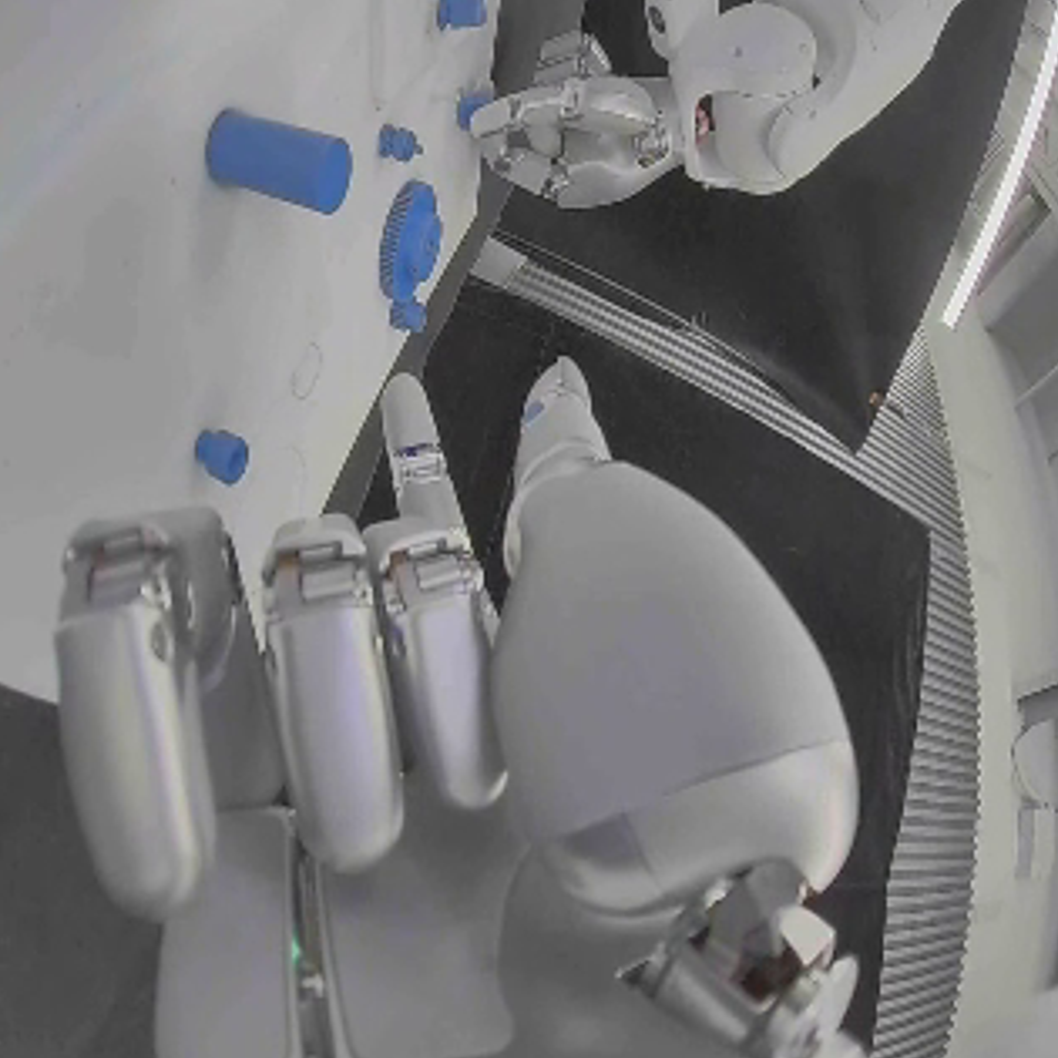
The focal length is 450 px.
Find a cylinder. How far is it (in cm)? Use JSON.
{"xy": [300, 166], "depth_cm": 9.4}
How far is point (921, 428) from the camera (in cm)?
146.5
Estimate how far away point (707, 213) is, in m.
1.03
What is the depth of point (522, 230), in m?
1.11
